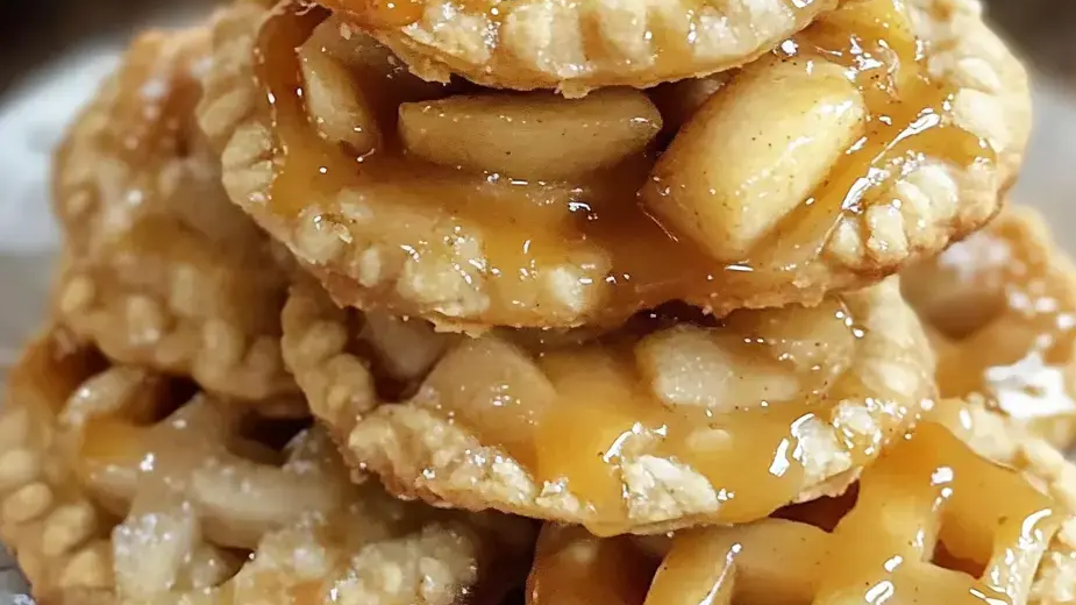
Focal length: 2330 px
The distance between the lens and the apple pie cookie @ (617, 162) is 21.5 centimetres.
The range from the camera to pixel (538, 61) is 20.0 centimetres.
Looking through the camera, pixel (75, 569) is about 22.9 centimetres away.
The range from the camera to pixel (772, 439) is 21.5 centimetres.
Looking through the camera, pixel (426, 349) is about 22.5 centimetres away.
Taking depth into account, pixel (772, 439) and the apple pie cookie @ (617, 162) are 2.9 centimetres apart.
